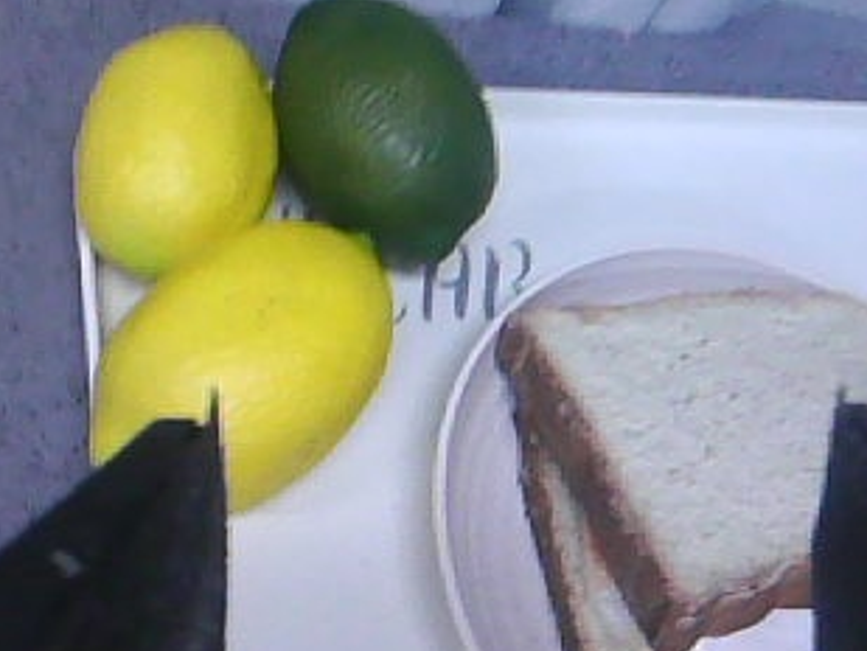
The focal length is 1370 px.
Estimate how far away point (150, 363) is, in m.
0.33
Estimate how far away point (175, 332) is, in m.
0.33
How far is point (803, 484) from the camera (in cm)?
37.2
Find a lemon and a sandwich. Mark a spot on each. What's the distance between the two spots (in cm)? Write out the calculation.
Lemon: pixel (175, 155), depth ~ 35.9 cm
Sandwich: pixel (674, 416), depth ~ 37.7 cm
Gap across the image ~ 15.0 cm
Depth gap = 37.7 - 35.9 = 1.8 cm
Distance = sqrt(gap across the image**2 + depth gap**2) = sqrt(15.0**2 + 1.8**2) = 15.1 cm
